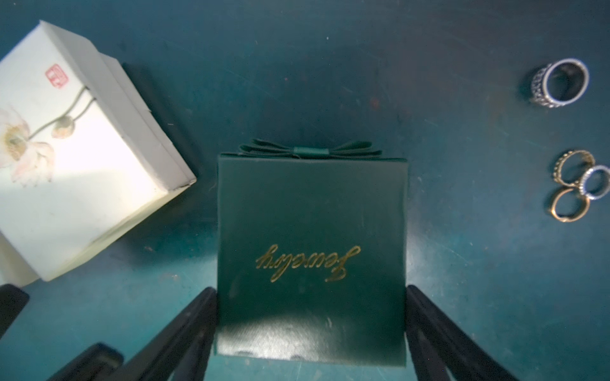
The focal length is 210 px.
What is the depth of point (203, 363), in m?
0.086
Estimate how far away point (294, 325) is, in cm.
8.6
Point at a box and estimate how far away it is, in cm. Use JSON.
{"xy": [312, 217], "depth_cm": 8.6}
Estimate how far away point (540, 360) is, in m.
0.141
